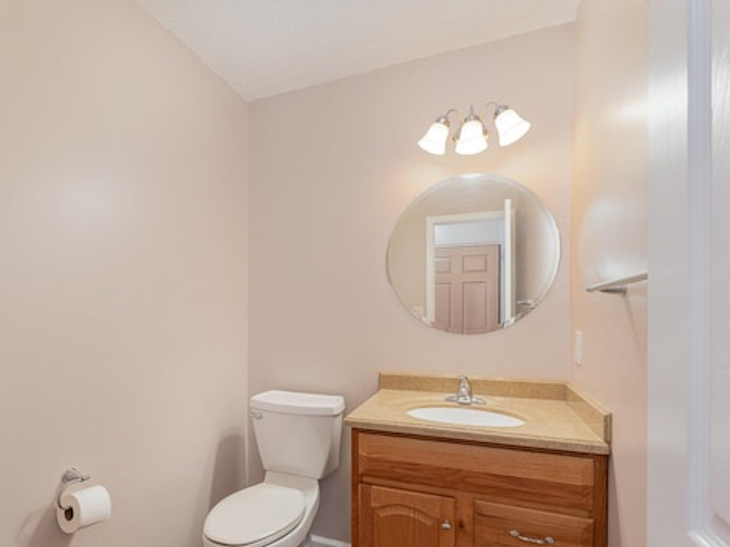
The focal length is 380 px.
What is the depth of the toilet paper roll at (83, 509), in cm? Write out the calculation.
Opposite edges: (55, 509), (112, 509)
True size ≈ 17.1 cm
Size in pixels = 112 - 55 = 57 px
Depth = focal length · true size / size in pixels = 380 · 17.1 / 57 = 114.0 cm
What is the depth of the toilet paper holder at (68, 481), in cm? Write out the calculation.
Opposite edges: (87, 474), (58, 508)
True size ≈ 14.1 cm
Size in pixels = √((87 - 58)² + (508 - 474)²) = 45 px
Depth = focal length · true size / size in pixels = 380 · 14.1 / 45 = 119.1 cm
